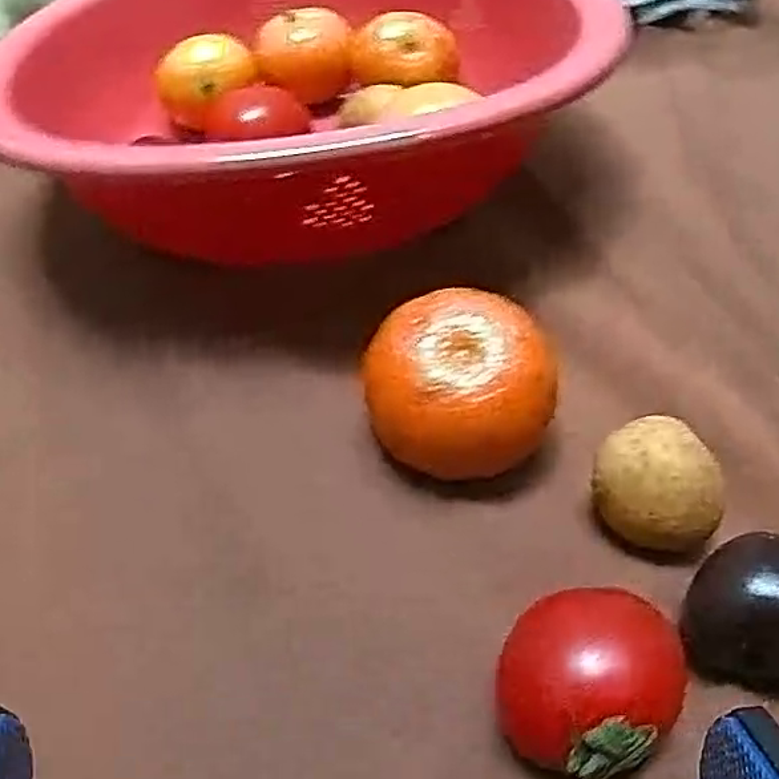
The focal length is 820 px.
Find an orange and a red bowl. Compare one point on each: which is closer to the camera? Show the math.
Orange: pixel (460, 382), depth ≈ 17.3 cm
Red bowl: pixel (61, 93), depth ≈ 26.0 cm
Comparison: 17.3 < 26.0
Answer: orange
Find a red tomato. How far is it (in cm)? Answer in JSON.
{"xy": [593, 670], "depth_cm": 13.1}
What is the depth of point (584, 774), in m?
0.133
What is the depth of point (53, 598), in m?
0.180
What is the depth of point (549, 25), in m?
0.251
